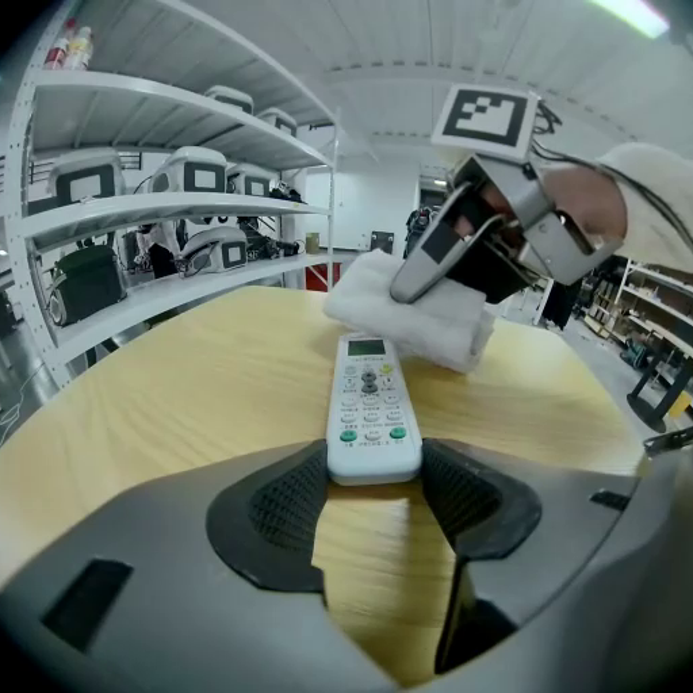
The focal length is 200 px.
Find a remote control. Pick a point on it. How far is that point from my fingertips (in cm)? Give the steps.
Where the fingertips would meet: at (384, 437), depth ≈ 11.0 cm
Remote control: at (370, 405), depth ≈ 11.2 cm
Ahead = object depth - fingertip depth = 11.2 - 11.0 = 0.2 cm
Right of the fingertips ≈ -0.8 cm
Down from the fingertips ≈ -1.8 cm
Straight-line distance = √(ahead² + right² + down²) = √(0.2² + (-0.8)² + (-1.8)²) = 2.0 cm
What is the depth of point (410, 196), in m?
4.171
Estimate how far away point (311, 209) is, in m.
1.308
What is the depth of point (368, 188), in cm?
421.3
